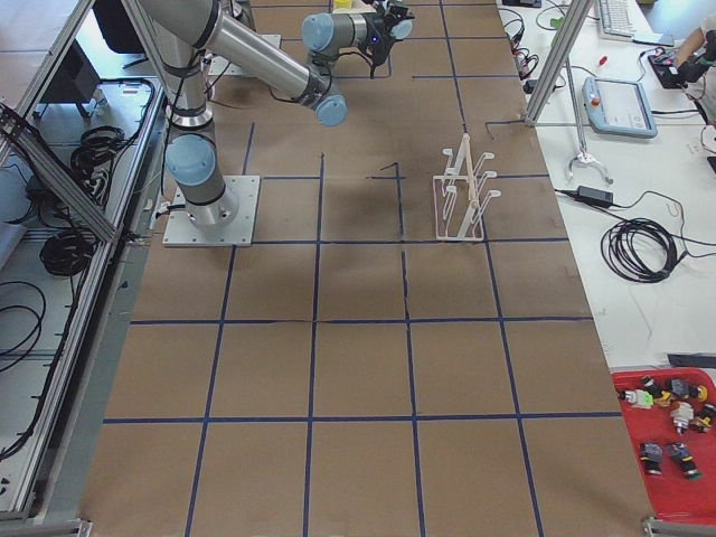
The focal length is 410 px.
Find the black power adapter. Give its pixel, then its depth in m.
(597, 196), 1.327 m
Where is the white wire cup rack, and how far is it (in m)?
(460, 199), 1.244 m
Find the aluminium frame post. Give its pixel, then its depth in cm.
(572, 21), 110.4 cm
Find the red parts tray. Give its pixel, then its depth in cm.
(665, 410), 100.9 cm
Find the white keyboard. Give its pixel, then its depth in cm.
(618, 22), 176.5 cm
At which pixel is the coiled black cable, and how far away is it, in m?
(634, 250), 1.215 m
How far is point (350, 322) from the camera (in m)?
1.057
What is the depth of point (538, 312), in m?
1.067
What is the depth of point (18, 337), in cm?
172.9
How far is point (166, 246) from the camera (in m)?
1.179
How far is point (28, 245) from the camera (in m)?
1.958
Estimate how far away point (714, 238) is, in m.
1.260
